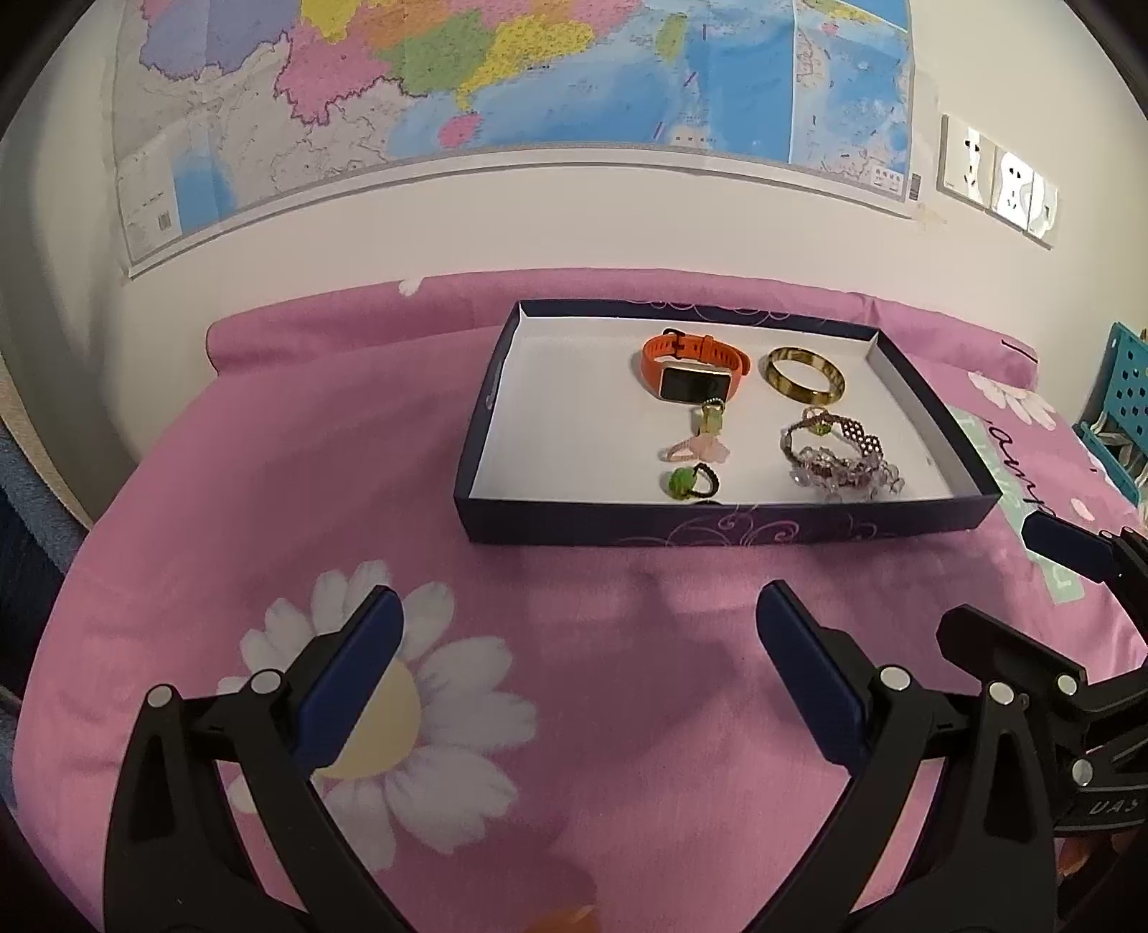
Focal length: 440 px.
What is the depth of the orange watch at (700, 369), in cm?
26.3
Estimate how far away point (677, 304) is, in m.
0.300
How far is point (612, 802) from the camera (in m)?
0.112
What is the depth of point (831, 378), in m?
0.284
